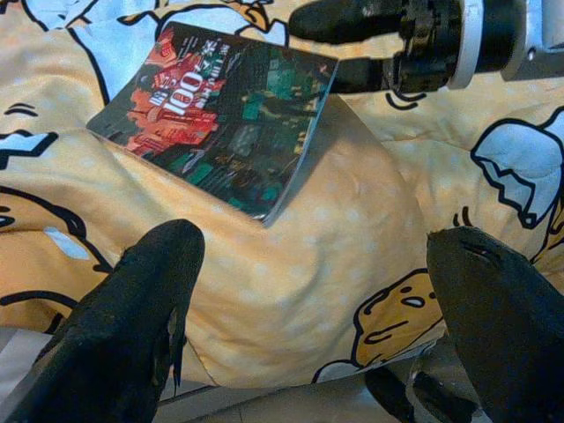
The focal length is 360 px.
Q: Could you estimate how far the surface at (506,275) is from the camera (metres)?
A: Depth: 0.072 metres.
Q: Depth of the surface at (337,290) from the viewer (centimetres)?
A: Estimated at 30.3 centimetres.
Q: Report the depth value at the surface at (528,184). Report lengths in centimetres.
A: Looks like 37.3 centimetres.
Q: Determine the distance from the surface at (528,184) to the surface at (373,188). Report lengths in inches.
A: Around 7.4 inches.
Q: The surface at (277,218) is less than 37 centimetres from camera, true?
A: Yes.
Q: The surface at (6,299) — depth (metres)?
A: Approximately 0.220 metres.
